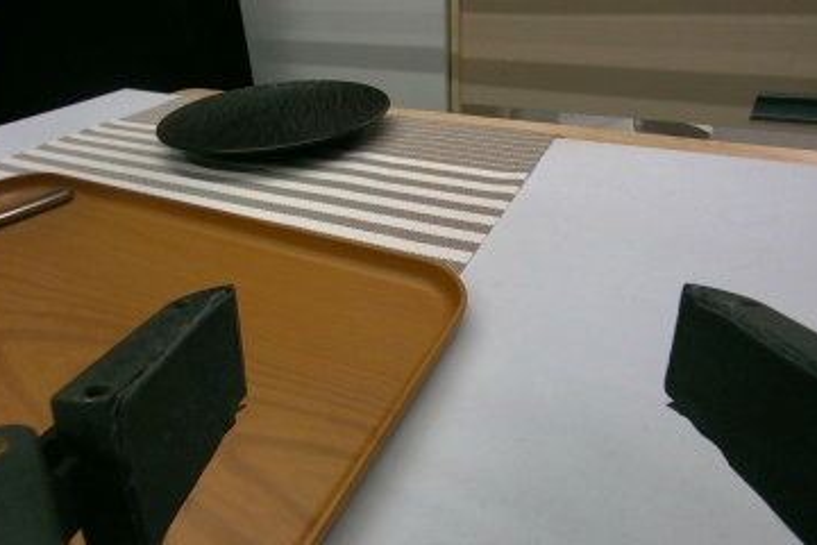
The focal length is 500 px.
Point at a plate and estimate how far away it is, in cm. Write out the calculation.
Location: (284, 116)
Endpoints: (157, 131), (389, 104)
Size in the image = √((389 - 157)² + (131 - 104)²) = 234 px
Physical size ≈ 20.3 cm
Depth = focal length · physical size / size in the image = 500 · 20.3 / 234 = 43.4 cm
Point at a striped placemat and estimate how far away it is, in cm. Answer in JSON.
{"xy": [411, 191], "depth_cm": 34.6}
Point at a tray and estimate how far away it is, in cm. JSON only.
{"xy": [51, 284], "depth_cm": 26.5}
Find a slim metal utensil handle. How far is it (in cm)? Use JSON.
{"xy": [60, 196], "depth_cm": 35.0}
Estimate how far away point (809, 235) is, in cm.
27.6
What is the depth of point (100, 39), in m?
1.138
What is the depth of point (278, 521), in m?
0.151
